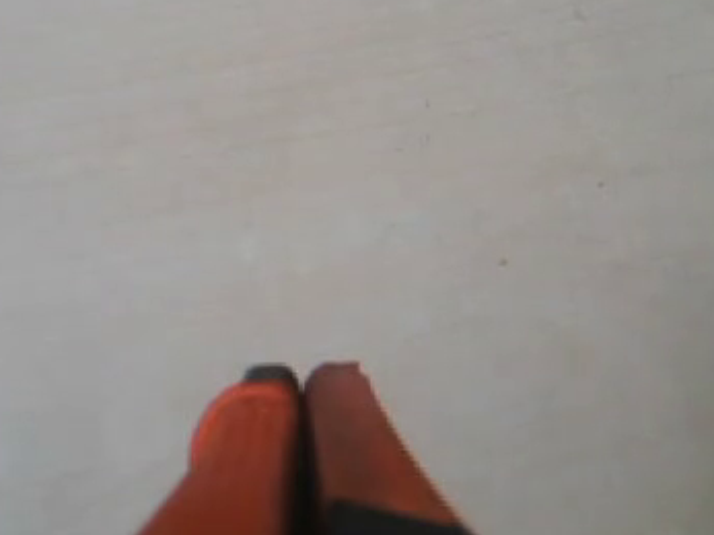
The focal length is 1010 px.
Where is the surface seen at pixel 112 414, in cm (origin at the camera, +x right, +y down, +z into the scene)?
(-5.8, 3.5, 24.2)

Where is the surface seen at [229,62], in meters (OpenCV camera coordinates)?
(-0.032, -0.052, 0.252)

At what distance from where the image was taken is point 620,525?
0.823 feet

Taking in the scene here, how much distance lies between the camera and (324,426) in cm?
10.0

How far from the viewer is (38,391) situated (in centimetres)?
24.1

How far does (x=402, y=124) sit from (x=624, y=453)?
0.312 ft

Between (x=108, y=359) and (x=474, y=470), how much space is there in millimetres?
91

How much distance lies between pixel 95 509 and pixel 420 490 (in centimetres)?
16.7

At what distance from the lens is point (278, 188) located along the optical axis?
0.250 m

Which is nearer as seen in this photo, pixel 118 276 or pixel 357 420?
pixel 357 420

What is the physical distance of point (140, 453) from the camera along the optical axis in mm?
242

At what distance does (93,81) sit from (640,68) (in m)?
0.139

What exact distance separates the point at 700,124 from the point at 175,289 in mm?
138

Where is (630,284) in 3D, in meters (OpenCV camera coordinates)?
(0.067, 0.004, 0.256)

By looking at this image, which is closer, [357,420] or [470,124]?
[357,420]

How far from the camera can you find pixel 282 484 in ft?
0.298

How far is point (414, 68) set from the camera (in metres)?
0.256

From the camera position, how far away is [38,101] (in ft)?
0.809

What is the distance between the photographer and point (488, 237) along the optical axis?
25.4 centimetres

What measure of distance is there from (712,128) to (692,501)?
0.091m
